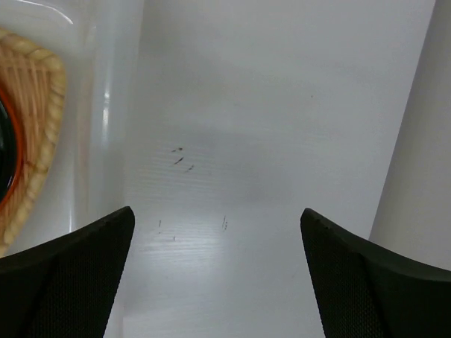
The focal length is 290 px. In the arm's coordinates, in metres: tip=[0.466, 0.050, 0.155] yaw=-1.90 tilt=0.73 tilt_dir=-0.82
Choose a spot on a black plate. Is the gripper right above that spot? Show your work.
Black plate: at (0, 147)
Going straight down, the gripper lands at: (164, 162)
Gap right in the image ≈ -0.117 m
Gap up in the image ≈ 0.028 m
Image right, in the arm's axes = (cos(yaw), sin(yaw)) = (cos(-1.90), sin(-1.90)) = (-0.323, -0.946)
Image up, in the arm's axes = (-sin(yaw), cos(yaw)) = (0.946, -0.323)
Move = gap right * image right + gap up * image up = -0.117 * (-0.323, -0.946) + 0.028 * (0.946, -0.323) = (0.064, 0.102) m
New position = tip + move = (0.466, 0.050) + (0.064, 0.102) = (0.530, 0.152) m
Length of the move = sqrt(0.064^2 + 0.102^2) = 0.120 m
Lined up (within 0.02 m)? 0.120 >= 0.02, so no
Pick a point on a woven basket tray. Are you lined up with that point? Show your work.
Woven basket tray: at (30, 72)
Going straight down, the gripper lands at: (164, 162)
Gap right in the image ≈ -0.091 m
Gap up in the image ≈ 0.076 m
Image right, in the arm's axes = (cos(yaw), sin(yaw)) = (cos(-1.90), sin(-1.90)) = (-0.323, -0.946)
Image up, in the arm's axes = (-sin(yaw), cos(yaw)) = (0.946, -0.323)
Move = gap right * image right + gap up * image up = -0.091 * (-0.323, -0.946) + 0.076 * (0.946, -0.323) = (0.101, 0.062) m
New position = tip + move = (0.466, 0.050) + (0.101, 0.062) = (0.567, 0.112) m
Length of the move = sqrt(0.101^2 + 0.062^2) = 0.119 m
Lined up (within 0.02 m)? 0.119 >= 0.02, so no
